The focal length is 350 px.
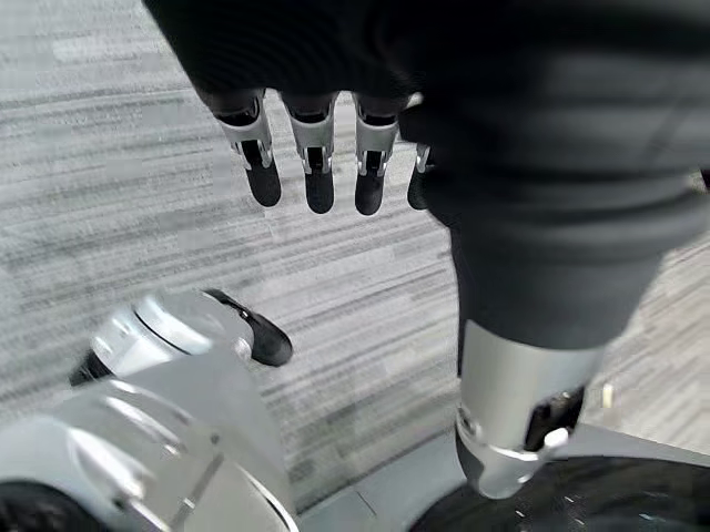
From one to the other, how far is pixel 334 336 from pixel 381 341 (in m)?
0.091

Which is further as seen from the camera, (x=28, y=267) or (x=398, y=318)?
(x=398, y=318)

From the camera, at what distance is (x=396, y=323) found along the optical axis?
655mm

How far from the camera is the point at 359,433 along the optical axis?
0.612 m

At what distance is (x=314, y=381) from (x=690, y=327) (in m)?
1.103

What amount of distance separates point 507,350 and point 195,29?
8.3cm

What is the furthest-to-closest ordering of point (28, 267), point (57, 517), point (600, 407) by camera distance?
point (600, 407) > point (28, 267) > point (57, 517)

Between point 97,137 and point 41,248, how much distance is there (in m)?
0.178

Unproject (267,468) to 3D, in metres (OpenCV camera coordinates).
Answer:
(-0.047, 0.090, 0.172)

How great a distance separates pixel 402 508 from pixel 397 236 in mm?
452

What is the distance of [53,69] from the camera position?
49.5cm

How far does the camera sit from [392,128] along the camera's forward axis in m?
0.145

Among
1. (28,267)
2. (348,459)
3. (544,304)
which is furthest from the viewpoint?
(348,459)

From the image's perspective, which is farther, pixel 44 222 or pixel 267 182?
pixel 44 222

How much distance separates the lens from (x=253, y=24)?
0.061 m

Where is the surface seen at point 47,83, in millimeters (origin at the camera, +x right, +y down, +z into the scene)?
(-454, -294, 491)

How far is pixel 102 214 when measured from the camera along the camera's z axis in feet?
1.644

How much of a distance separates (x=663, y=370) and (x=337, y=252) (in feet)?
3.134

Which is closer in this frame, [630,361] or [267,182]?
[267,182]

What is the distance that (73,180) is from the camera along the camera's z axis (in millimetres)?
493

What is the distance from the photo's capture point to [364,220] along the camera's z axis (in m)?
0.648

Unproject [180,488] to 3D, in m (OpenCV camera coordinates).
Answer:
(-0.066, 0.074, 0.126)

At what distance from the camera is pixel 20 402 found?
1.479ft
